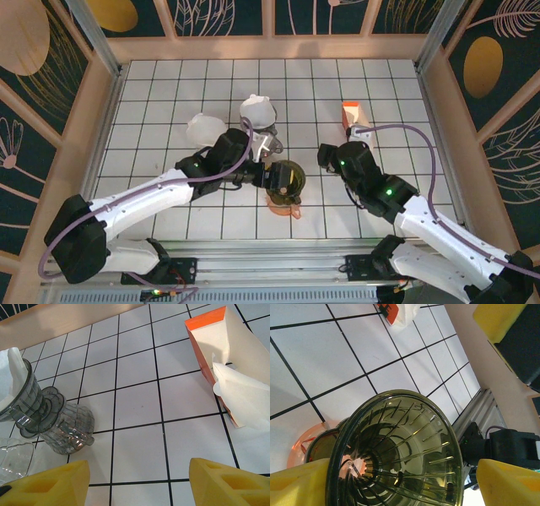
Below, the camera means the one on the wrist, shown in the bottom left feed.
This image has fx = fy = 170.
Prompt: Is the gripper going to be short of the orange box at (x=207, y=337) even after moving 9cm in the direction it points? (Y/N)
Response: Y

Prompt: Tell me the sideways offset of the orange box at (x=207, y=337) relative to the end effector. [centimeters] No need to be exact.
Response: 11cm to the right

